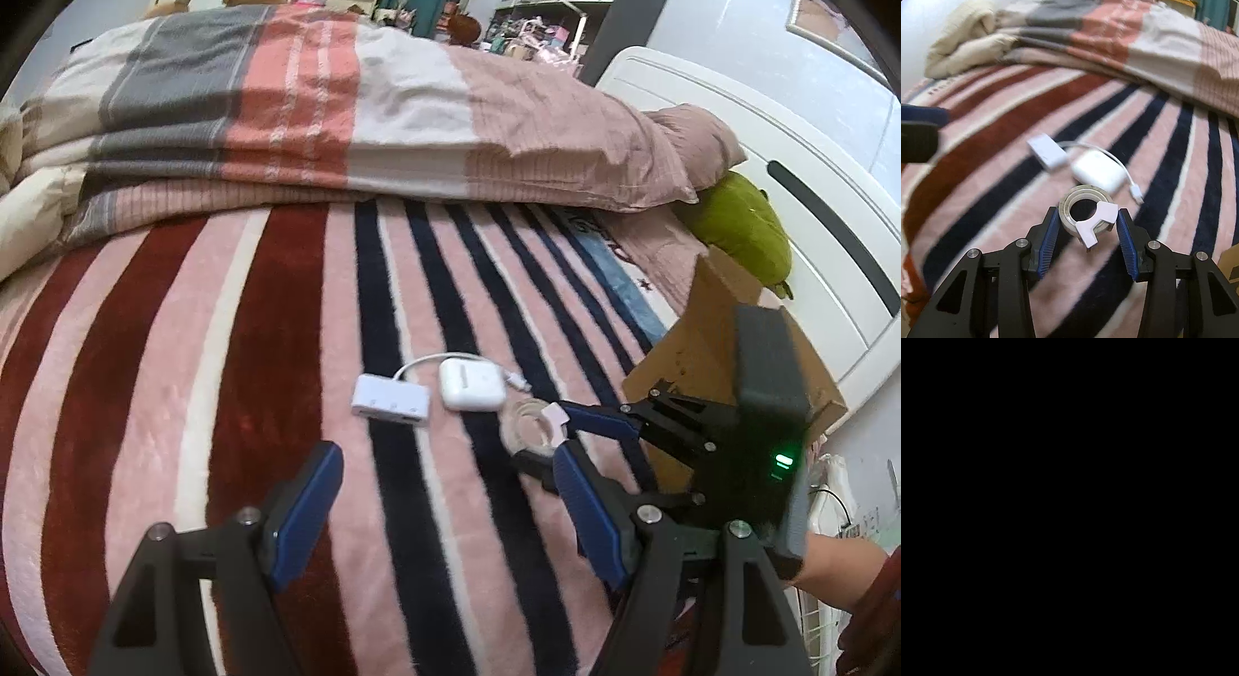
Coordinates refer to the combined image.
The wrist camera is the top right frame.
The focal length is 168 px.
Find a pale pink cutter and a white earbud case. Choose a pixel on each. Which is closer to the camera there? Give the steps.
Pale pink cutter: at (1106, 212), depth: about 10.8 cm
White earbud case: at (1099, 171), depth: about 16.7 cm
Depths: 10.8 < 16.7
Closer to the camera: pale pink cutter
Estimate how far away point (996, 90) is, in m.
0.295
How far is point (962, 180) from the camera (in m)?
0.160
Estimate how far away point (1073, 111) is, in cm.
25.6
